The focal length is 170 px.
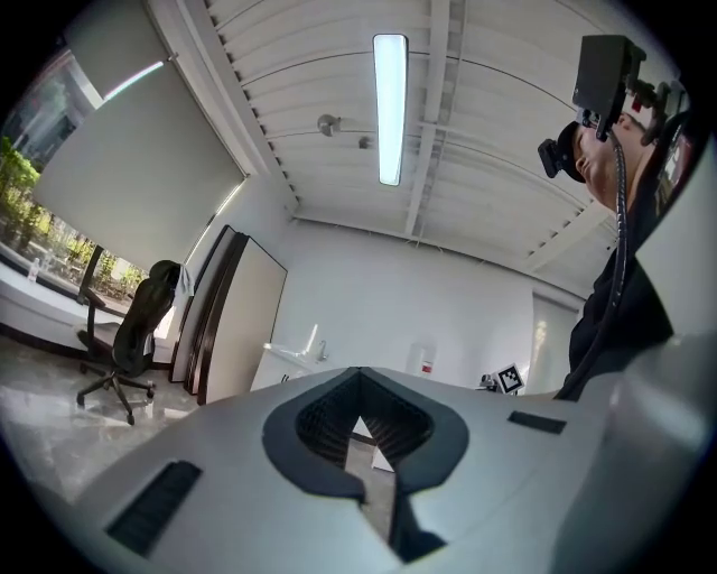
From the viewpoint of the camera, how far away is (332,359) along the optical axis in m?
2.00

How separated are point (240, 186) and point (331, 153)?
1.25 m

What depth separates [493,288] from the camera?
2131 mm

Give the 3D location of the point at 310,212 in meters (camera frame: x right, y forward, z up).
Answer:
(-0.822, 2.676, 1.268)

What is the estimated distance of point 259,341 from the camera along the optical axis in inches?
75.32

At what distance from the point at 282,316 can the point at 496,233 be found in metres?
3.19

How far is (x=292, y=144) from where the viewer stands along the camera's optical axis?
1608mm

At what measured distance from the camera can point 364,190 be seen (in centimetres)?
204.9

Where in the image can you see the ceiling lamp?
(389, 105)

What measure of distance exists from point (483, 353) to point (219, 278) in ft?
10.77

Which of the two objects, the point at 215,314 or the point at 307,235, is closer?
the point at 215,314

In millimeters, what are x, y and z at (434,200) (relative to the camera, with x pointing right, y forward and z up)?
(912, 1834, 1063)

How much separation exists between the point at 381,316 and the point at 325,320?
0.74 m

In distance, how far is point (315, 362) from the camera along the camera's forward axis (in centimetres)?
195.4

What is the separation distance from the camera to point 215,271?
5.055 ft

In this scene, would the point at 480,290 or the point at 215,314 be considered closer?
the point at 215,314

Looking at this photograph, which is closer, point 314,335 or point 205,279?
point 205,279

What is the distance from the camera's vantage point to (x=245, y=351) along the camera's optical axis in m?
1.68
